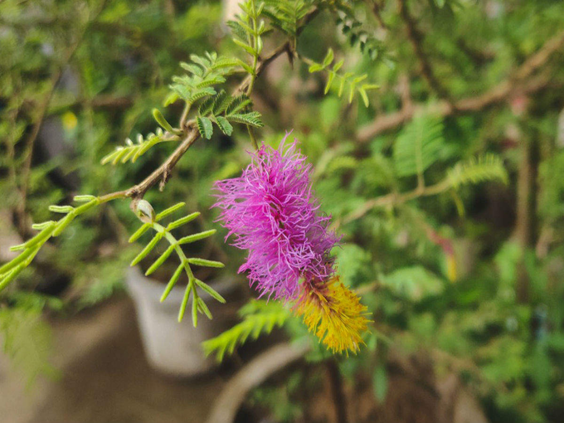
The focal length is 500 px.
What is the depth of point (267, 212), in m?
0.144
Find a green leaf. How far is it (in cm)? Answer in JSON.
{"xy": [247, 327], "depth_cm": 20.7}
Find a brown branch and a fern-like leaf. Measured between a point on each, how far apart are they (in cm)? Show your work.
Brown branch: at (193, 133), depth ~ 13.6 cm
Fern-like leaf: at (181, 255), depth ~ 13.1 cm
Difference in the image plane ~ 3.3 cm
Depth difference = 13.6 - 13.1 = 0.5 cm
Straight-line distance = sqrt(difference in the image plane**2 + depth difference**2) = sqrt(3.3**2 + 0.5**2) = 3.3 cm
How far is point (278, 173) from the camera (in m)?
0.145
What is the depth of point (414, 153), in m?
0.257
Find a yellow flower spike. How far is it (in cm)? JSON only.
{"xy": [333, 315], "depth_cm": 14.2}
